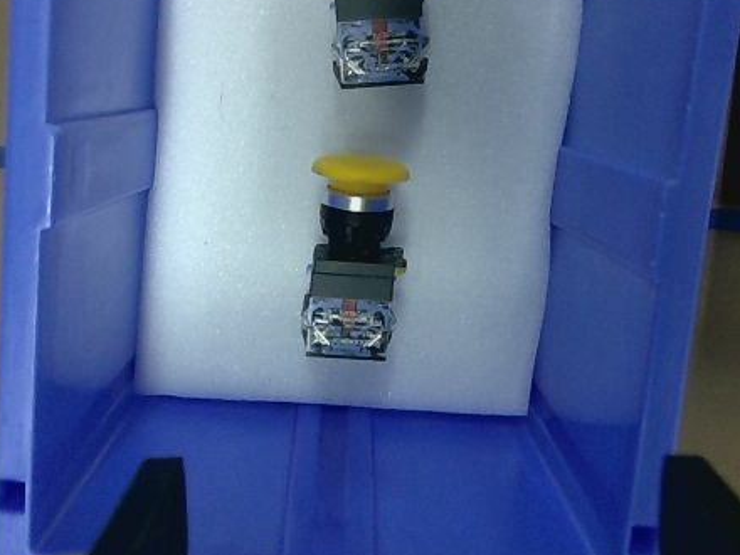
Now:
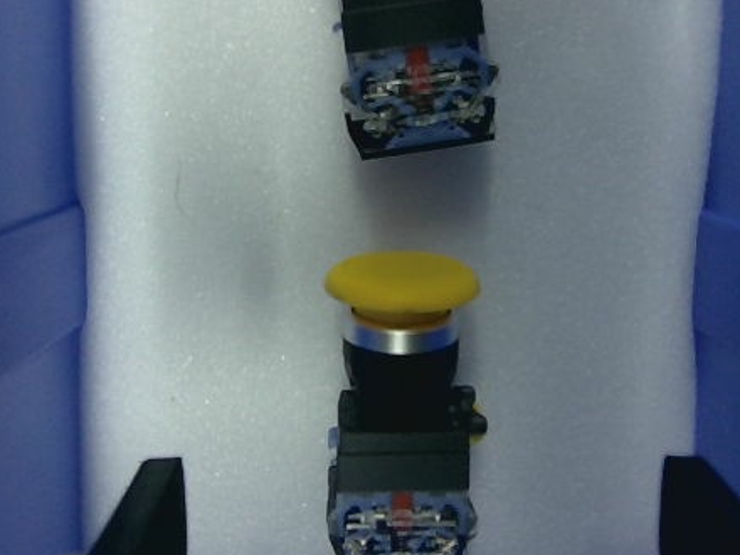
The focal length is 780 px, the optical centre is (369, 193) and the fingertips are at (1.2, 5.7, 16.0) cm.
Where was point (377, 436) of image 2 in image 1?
[337, 263]
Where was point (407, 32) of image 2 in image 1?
[375, 12]
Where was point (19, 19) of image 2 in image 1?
out of view
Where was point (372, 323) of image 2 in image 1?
[339, 192]
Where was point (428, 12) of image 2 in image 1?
[388, 0]
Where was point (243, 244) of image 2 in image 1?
[260, 143]
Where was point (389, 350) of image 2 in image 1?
[348, 209]
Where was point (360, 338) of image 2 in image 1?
[331, 202]
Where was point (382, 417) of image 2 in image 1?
[342, 253]
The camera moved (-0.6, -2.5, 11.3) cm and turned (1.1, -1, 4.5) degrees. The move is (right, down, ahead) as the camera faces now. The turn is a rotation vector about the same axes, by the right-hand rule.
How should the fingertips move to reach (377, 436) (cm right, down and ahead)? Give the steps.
Same point in image 1: (337, 263)
Lens distortion: small
Corrected for the turn = (337, 263) rotated by (-1.1, 1, -4.5) degrees = (357, 280)
Parallax in y = 280 − 436 = -156 px
Pixels from centre = 280 − 193 = 87 px
Depth = (focal length × move down − pixels from centre × move ahead) ÷ parallax = (780 × (-2.5) − 87 × 11.3) ÷ (-156) = (-1950 − 983.1) ÷ (-156) = -2933.1 ÷ (-156) = 18.8 cm
Right of the camera = (x − centre x) × depth ÷ focal length = (377 − 369) × 18.8 ÷ 780 = 0.2 cm
Down from the camera = (y − centre y) × depth ÷ focal length = (436 − 193) × 18.8 ÷ 780 = 5.9 cm
From the fingertips = (right, down, depth) − fingertips = (0.2, 5.9, 18.8) − (1.2, 5.7, 16.0) = (-1.0, 0.2, 2.8) cm
Is that point where the fingertips would close? no
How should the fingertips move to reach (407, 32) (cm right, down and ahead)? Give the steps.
Same point in image 1: (375, 12)
Lens distortion: small
Corrected for the turn = (375, 12) rotated by (-1.1, 1, -4.5) degrees = (375, 27)
Parallax in x = 375 − 407 = -32 px
Pixels from centre = 375 − 369 = 6 px
Depth = (focal length × move right − pixels from centre × move ahead) ÷ parallax = (780 × (-0.6) − 6 × 11.3) ÷ (-32) = (-468 − 67.8) ÷ (-32) = -535.8 ÷ (-32) = 16.7 cm
Right of the camera = (x − centre x) × depth ÷ focal length = (407 − 369) × 16.7 ÷ 780 = 0.8 cm
Down from the camera = (y − centre y) × depth ÷ focal length = (32 − 193) × 16.7 ÷ 780 = -3.4 cm
From the fingertips = (right, down, depth) − fingertips = (0.8, -3.4, 16.7) − (1.2, 5.7, 16.0) = (-0.4, -9.1, 0.7) cm
Is that point where the fingertips would close? no
